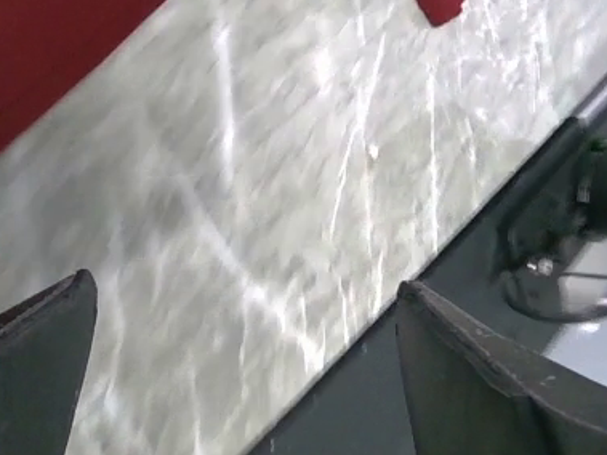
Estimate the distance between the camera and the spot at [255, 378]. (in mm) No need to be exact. 264mm
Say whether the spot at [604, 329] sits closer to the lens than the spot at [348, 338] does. No
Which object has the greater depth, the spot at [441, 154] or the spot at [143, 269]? The spot at [441, 154]
